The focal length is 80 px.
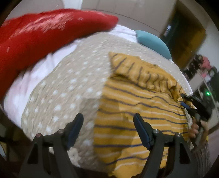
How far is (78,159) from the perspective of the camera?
128 millimetres

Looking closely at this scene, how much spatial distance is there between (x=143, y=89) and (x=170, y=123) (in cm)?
15.9

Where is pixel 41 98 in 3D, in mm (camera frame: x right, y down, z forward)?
(-175, 19, 169)

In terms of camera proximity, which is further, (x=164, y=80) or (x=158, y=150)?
(x=164, y=80)

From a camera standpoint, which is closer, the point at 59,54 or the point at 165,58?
the point at 59,54

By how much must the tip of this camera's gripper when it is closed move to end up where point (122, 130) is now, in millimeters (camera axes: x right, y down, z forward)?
(30, 51, 38)

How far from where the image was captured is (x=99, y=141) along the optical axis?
14.4 cm

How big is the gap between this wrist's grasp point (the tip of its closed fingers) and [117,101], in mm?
98

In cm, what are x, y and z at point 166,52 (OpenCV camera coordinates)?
(58.6, -40.2, 63.1)

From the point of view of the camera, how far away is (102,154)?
13.1 centimetres

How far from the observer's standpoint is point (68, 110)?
0.17 m

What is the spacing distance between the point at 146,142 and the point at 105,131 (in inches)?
4.15

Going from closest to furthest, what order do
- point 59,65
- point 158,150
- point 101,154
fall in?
1. point 158,150
2. point 101,154
3. point 59,65

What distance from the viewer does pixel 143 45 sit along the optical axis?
66.7cm

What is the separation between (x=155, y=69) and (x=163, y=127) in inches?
10.53

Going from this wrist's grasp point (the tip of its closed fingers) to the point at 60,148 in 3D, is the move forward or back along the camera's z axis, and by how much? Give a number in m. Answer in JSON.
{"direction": "back", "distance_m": 0.081}

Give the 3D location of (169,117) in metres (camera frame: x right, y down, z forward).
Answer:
(0.210, 0.090, 0.225)

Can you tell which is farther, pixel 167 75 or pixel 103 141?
pixel 167 75

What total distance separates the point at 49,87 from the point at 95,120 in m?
0.15

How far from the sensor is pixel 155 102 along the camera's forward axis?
24.6 cm

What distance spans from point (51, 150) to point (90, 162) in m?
0.09

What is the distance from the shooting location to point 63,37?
0.941ft

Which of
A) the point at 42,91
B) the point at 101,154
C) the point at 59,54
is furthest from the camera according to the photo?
the point at 59,54

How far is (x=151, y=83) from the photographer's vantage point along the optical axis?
296mm

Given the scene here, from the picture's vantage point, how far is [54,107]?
169 millimetres

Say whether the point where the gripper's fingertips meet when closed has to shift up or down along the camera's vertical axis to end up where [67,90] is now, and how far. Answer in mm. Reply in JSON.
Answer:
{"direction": "up", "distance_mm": 39}

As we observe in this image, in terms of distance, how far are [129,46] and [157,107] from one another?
434mm
